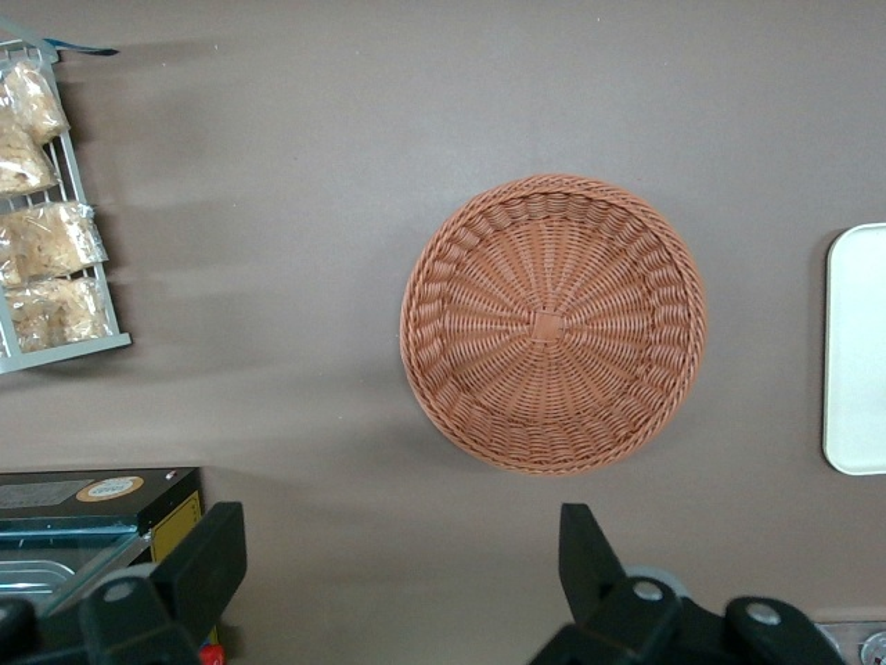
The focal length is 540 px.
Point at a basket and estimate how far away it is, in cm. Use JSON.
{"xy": [554, 322], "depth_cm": 55.9}
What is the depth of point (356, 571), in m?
0.62
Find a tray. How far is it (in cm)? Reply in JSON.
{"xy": [859, 347], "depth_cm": 55.9}
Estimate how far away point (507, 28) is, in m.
0.53
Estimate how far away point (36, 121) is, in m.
0.53
